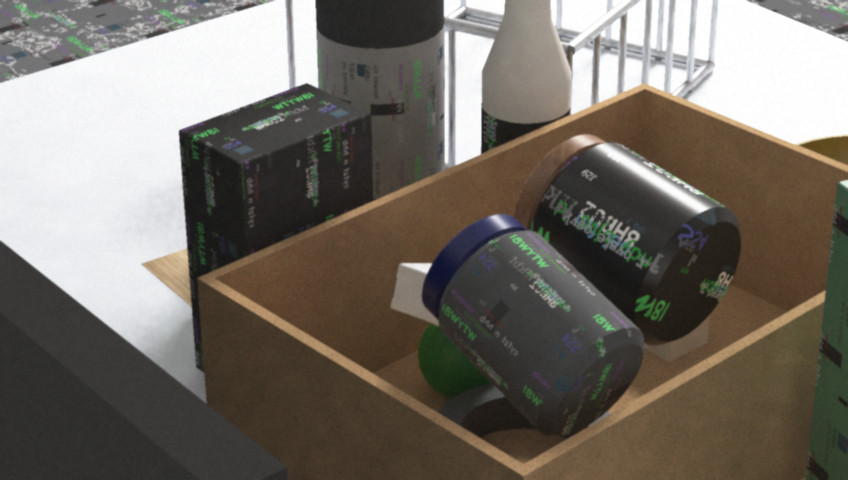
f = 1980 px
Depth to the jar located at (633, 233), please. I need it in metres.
1.09 metres or so.
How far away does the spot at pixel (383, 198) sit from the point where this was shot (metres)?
1.21 metres from the camera.
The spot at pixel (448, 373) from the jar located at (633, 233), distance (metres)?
About 0.17 metres, straight-line.
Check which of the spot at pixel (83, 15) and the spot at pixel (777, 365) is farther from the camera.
The spot at pixel (83, 15), by depth.
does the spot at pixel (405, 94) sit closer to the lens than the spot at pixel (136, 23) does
Yep.
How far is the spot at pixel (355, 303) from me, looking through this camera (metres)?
Estimated at 1.22 metres.
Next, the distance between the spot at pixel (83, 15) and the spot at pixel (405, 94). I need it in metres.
Estimated: 2.79 metres.
